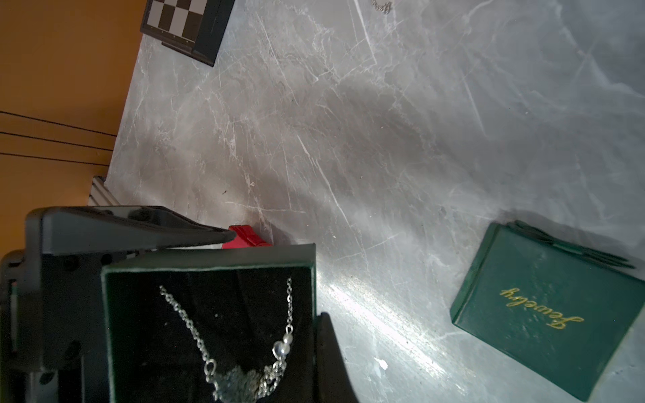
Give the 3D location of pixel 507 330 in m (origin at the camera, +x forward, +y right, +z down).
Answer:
(0.174, 0.149, 0.097)

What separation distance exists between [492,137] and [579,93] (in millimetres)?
59

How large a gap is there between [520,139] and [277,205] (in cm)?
25.1

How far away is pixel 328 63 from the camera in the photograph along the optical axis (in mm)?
267

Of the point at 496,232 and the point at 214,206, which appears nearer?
the point at 496,232

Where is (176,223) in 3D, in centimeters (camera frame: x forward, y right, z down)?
(14.9, -9.1, 1.7)

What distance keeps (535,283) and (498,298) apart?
2.6 cm

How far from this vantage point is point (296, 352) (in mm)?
72

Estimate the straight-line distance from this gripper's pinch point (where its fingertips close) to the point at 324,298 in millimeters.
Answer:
178

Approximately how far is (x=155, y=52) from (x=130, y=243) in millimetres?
477

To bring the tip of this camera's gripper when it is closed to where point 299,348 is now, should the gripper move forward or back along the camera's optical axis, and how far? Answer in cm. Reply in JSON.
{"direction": "back", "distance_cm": 2.2}

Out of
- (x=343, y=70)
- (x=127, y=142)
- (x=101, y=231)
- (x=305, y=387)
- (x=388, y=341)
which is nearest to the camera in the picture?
(x=305, y=387)

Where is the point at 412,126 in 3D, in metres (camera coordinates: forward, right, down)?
(0.224, 0.096, -0.065)

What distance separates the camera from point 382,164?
9.29 inches

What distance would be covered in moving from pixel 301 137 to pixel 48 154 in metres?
0.562

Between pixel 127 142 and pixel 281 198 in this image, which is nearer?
pixel 281 198

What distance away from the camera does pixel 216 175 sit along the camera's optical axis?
1.140ft

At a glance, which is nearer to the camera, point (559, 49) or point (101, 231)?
point (101, 231)

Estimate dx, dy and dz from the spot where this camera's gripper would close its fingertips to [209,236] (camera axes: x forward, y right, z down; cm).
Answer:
(2.7, -5.8, -3.0)

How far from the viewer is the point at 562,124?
175 millimetres

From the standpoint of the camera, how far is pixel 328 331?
8.1 cm

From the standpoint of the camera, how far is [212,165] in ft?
1.158

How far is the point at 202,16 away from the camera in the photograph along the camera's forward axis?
0.316 metres

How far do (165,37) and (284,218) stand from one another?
1.082ft

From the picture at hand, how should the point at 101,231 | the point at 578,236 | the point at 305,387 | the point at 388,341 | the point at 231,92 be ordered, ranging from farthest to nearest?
1. the point at 231,92
2. the point at 388,341
3. the point at 578,236
4. the point at 101,231
5. the point at 305,387

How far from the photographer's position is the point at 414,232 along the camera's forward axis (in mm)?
221

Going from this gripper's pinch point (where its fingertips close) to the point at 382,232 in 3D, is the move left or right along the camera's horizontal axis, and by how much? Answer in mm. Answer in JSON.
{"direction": "right", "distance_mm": 69}
